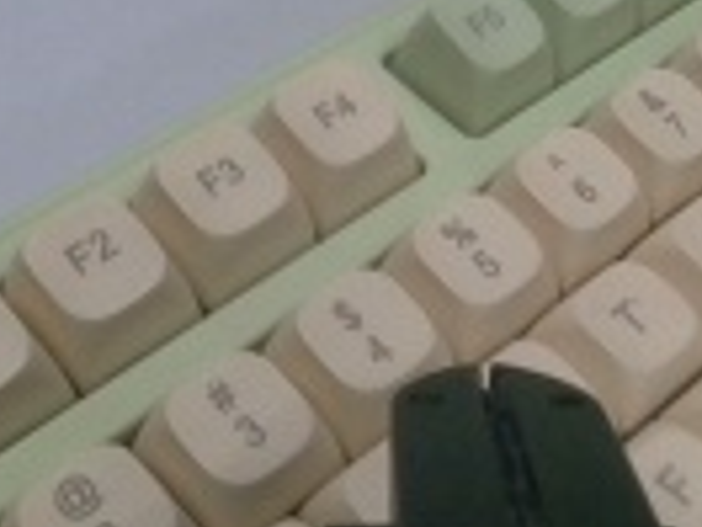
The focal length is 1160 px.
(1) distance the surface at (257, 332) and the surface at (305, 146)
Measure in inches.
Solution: About 1.0 inches.
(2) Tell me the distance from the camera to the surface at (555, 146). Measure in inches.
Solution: Around 6.1 inches.
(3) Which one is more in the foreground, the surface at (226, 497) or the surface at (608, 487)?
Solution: The closer one is the surface at (608, 487).
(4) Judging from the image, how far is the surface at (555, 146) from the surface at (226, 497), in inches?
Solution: It's about 2.6 inches.
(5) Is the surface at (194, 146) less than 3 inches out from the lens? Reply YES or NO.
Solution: NO
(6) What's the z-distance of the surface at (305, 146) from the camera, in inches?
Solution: Close to 5.9 inches.
